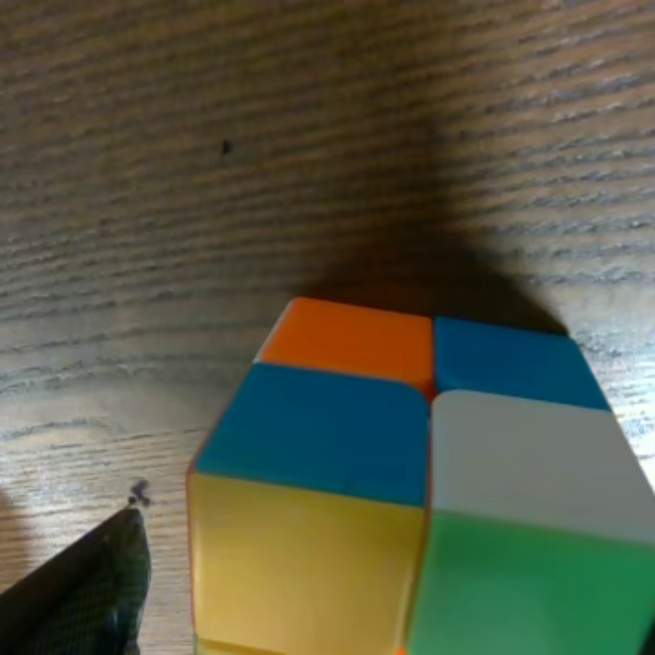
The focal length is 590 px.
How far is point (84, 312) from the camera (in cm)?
11.4
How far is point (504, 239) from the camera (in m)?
0.098
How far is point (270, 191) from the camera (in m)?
0.100
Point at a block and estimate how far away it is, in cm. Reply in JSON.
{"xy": [333, 337], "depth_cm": 9.4}
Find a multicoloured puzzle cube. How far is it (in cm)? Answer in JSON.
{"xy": [430, 521], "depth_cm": 6.2}
